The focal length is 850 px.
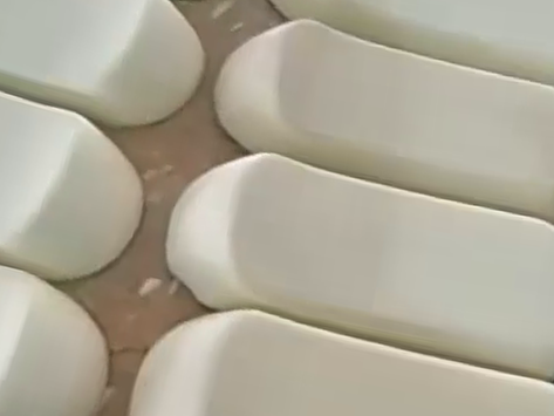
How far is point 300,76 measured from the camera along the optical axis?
0.912 m

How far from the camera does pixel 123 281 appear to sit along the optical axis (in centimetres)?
85.7

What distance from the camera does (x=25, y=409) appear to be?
76.0cm

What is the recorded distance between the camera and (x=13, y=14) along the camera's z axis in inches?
37.71

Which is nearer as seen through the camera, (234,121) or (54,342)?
(54,342)

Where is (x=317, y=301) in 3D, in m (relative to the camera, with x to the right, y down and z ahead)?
(0.043, 0.094, 0.878)

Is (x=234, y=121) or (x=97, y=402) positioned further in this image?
(x=234, y=121)

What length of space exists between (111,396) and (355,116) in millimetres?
380

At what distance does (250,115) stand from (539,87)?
32.0cm

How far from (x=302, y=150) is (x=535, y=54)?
303 millimetres

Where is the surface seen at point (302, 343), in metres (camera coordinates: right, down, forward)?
(0.025, 0.124, 0.805)

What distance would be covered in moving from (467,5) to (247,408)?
20.58 inches

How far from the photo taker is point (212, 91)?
97.4cm

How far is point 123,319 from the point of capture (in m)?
0.846

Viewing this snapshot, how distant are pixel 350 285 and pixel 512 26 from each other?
0.364m

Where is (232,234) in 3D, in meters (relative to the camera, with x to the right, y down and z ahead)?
(-0.042, 0.025, 0.836)

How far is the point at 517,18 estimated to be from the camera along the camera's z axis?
3.168 ft

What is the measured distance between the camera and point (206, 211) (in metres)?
0.849

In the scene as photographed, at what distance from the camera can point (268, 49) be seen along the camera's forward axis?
35.65 inches

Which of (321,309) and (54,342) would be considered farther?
(321,309)

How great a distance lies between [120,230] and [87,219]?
0.044 meters
